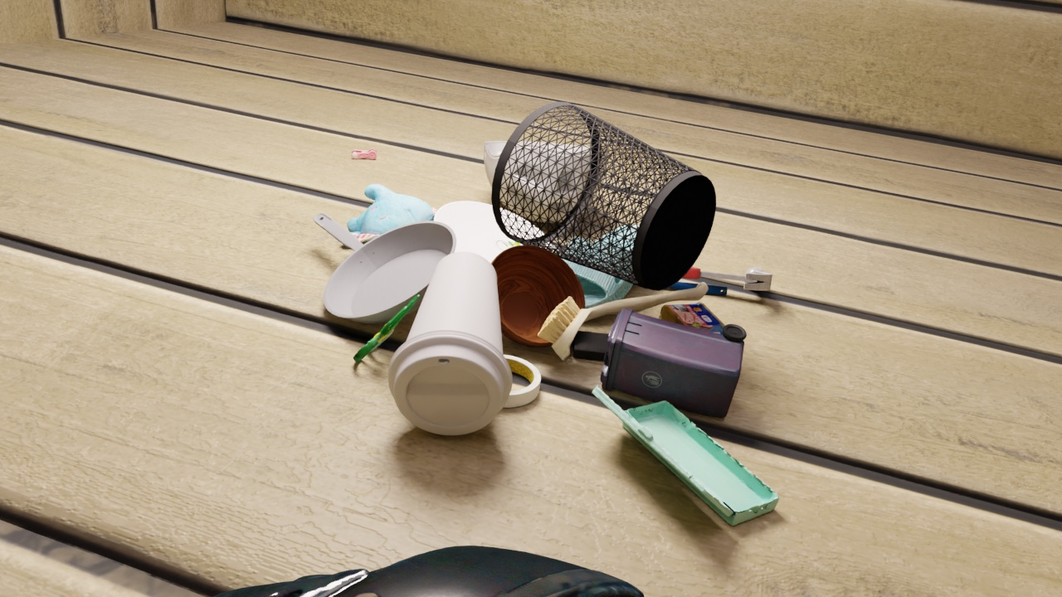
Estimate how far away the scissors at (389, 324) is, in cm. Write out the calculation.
Edge pixels: (422, 294), (354, 363)
Physical size parallel to the image plane ≈ 11.8 cm
Apparent size = √((422 - 354)² + (363 - 294)²) = 97 px
Focal length ≈ 760 px
Distance = focal length × physical size / apparent size = 760 × 11.8 / 97 = 92.5 cm
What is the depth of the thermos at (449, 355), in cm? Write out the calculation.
Edge pixels: (452, 253), (452, 435)
Physical size parallel to the image plane ≈ 20.9 cm
Apparent size = 435 - 253 = 182 px
Distance = focal length × physical size / apparent size = 760 × 20.9 / 182 = 87.3 cm
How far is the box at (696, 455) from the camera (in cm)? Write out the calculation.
Edge pixels: (597, 387), (752, 519)
Physical size parallel to the image plane ≈ 21.6 cm
Apparent size = √((752 - 597)² + (519 - 387)²) = 204 px
Distance = focal length × physical size / apparent size = 760 × 21.6 / 204 = 80.5 cm
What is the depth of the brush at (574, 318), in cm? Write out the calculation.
Edge pixels: (552, 349), (704, 283)
Physical size parallel to the image plane ≈ 22.2 cm
Apparent size = √((704 - 552)² + (349 - 283)²) = 166 px
Distance = focal length × physical size / apparent size = 760 × 22.2 / 166 = 101.6 cm
